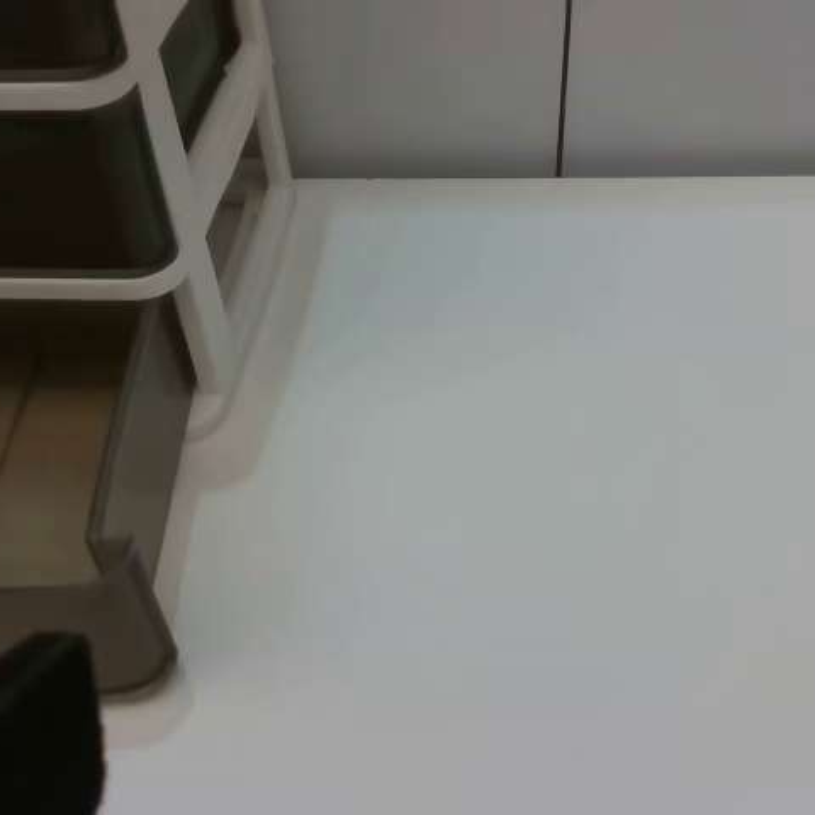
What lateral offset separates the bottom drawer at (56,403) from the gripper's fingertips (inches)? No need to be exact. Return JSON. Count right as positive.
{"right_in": -7}
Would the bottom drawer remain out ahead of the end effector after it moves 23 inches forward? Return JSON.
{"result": false}
